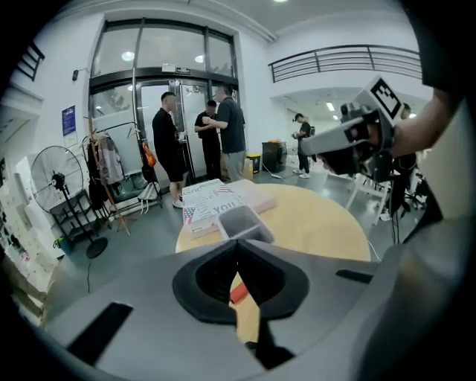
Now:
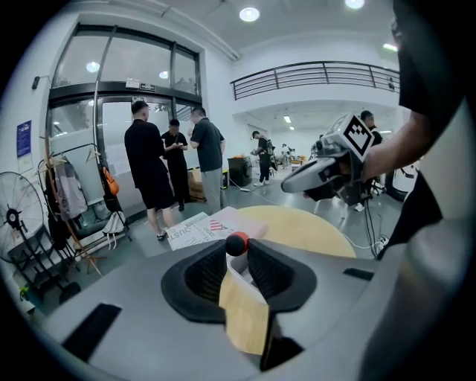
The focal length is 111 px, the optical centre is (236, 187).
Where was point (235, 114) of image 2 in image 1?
[273, 97]
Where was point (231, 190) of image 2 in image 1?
[262, 175]
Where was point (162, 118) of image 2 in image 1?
[199, 99]
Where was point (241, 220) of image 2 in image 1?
[252, 191]
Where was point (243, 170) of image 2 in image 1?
[277, 156]
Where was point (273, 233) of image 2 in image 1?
[281, 210]
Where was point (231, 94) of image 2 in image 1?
[269, 76]
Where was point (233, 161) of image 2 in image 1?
[267, 146]
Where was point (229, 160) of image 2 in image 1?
[263, 144]
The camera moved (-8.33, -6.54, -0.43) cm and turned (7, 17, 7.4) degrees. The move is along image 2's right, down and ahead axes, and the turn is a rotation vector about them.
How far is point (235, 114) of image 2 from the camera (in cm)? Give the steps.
Match in image 1: (273, 97)
Lens distortion: too large to triangulate
Estimated depth ≈ 362.0 cm
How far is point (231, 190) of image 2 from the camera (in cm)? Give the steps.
Match in image 1: (262, 175)
Lens distortion: small
Without the rotation = (262, 175) rotated by (-7, -17, -7.4) degrees = (228, 188)
Shift in x = 228 - 231 = -3 px, too small to triangulate
Estimated depth ≈ 297.9 cm
